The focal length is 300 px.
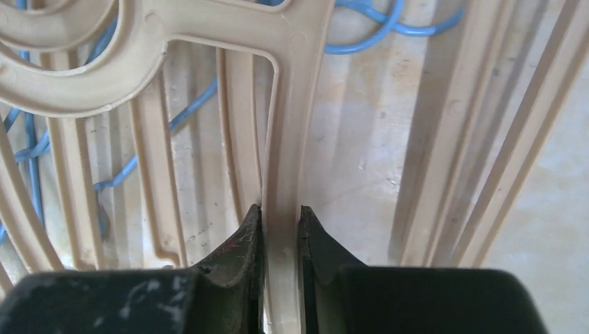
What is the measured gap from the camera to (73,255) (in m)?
0.172

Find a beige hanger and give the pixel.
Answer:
(292, 125)

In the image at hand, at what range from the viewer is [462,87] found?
0.142 meters

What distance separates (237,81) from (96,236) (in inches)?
4.76

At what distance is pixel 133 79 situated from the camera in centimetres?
10.3

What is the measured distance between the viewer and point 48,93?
0.338ft

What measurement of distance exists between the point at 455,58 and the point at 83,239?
0.722ft

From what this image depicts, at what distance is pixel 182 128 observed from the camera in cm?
16.5

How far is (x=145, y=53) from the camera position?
10.0 cm

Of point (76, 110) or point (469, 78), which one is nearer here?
point (76, 110)

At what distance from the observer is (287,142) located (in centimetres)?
11.3

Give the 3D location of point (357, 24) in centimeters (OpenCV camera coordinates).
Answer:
(2.9, -6.8, 14.0)

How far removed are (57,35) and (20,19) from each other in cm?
1.3

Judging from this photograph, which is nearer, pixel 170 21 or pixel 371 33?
pixel 170 21

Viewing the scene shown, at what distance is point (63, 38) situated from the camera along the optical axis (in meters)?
0.126

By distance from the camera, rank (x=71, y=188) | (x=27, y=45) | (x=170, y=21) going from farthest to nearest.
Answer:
1. (x=71, y=188)
2. (x=27, y=45)
3. (x=170, y=21)

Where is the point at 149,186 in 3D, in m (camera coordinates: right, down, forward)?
(-0.073, 0.009, 0.151)

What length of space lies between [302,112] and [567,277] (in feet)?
0.566
